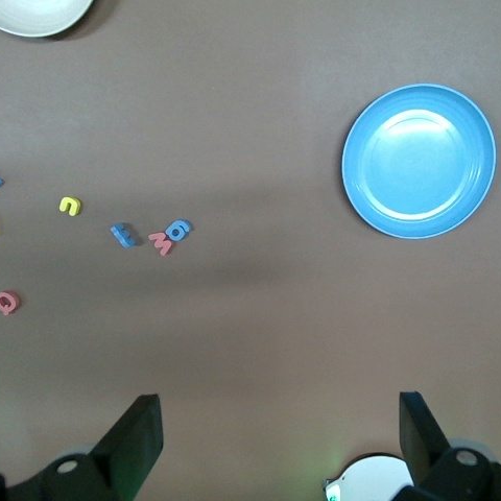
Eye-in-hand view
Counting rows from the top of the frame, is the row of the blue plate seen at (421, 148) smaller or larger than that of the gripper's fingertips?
Smaller
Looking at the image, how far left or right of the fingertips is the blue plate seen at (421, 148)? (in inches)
Right 6.5 in
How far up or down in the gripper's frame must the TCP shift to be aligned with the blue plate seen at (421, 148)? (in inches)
Up 6.0 in
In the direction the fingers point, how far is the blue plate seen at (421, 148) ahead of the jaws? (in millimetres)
About 389 mm
